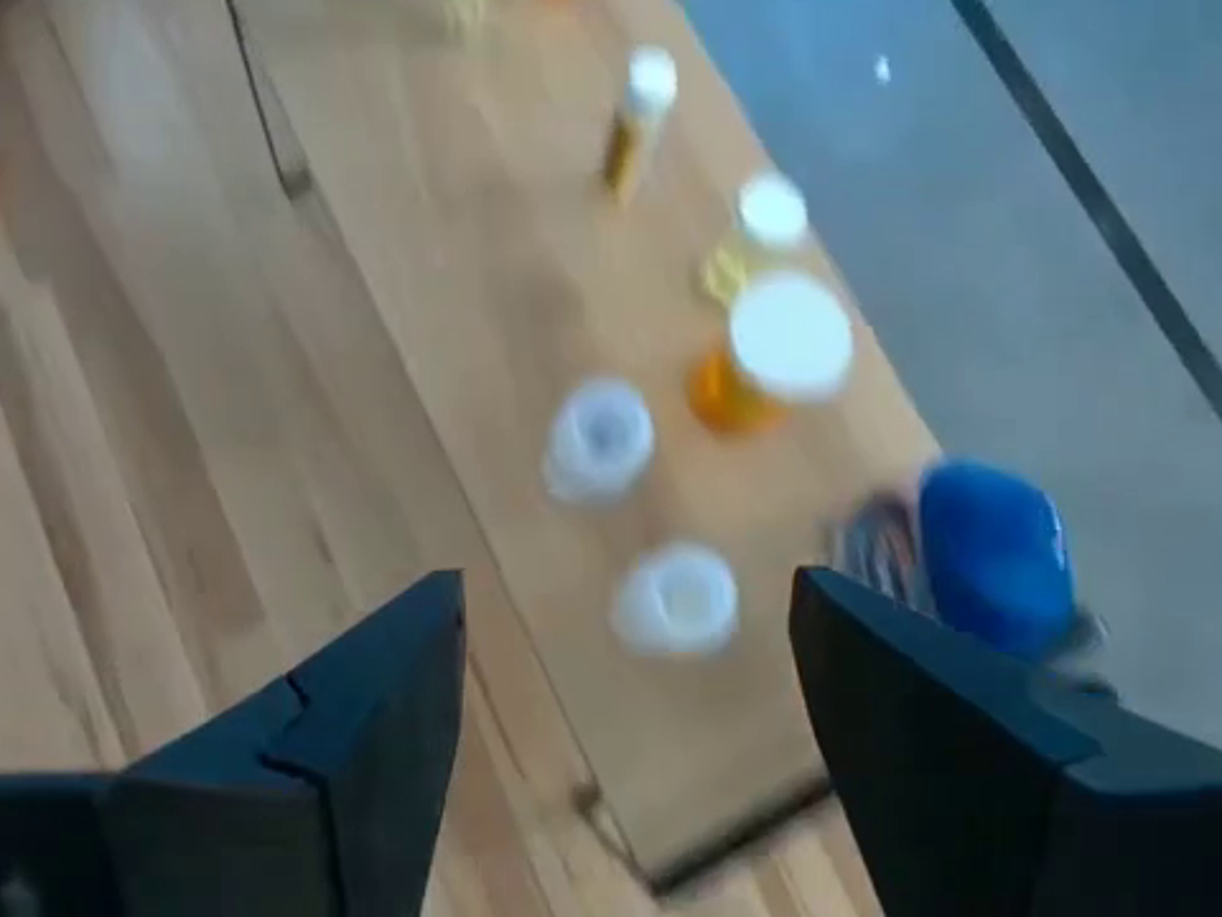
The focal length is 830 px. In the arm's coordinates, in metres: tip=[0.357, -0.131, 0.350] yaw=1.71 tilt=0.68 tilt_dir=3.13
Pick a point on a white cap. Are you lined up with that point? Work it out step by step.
White cap: at (787, 317)
Going straight down, the gripper lands at: (500, 696)
Offset right in the picture ≈ 0.087 m
Offset up in the picture ≈ 0.121 m
Picture right, in the arm's axes = (cos(yaw), sin(yaw)) = (cos(1.71), sin(1.71)) = (-0.139, 0.990)
Picture up, in the arm's axes = (-sin(yaw), cos(yaw)) = (-0.990, -0.139)
Move = offset right × picture right + offset up × picture up = 0.087 × (-0.139, 0.990) + 0.121 × (-0.990, -0.139) = (-0.132, 0.069) m
Target = tip + move = (0.357, -0.131) + (-0.132, 0.069) = (0.225, -0.062) m
Length of the move = √((-0.132)² + 0.069²) = 0.149 m
Lined up (within 0.02 m)? 0.149 ≥ 0.02, so no
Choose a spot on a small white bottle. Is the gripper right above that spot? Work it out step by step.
Small white bottle: at (602, 436)
Going straight down, the gripper lands at: (500, 696)
Offset right in the picture ≈ 0.021 m
Offset up in the picture ≈ 0.077 m
Picture right, in the arm's axes = (cos(yaw), sin(yaw)) = (cos(1.71), sin(1.71)) = (-0.139, 0.990)
Picture up, in the arm's axes = (-sin(yaw), cos(yaw)) = (-0.990, -0.139)
Move = offset right × picture right + offset up × picture up = 0.021 × (-0.139, 0.990) + 0.077 × (-0.990, -0.139) = (-0.079, 0.010) m
Target = tip + move = (0.357, -0.131) + (-0.079, 0.010) = (0.278, -0.121) m
Length of the move = √((-0.079)² + 0.010²) = 0.080 m
Lined up (within 0.02 m)? 0.080 ≥ 0.02, so no
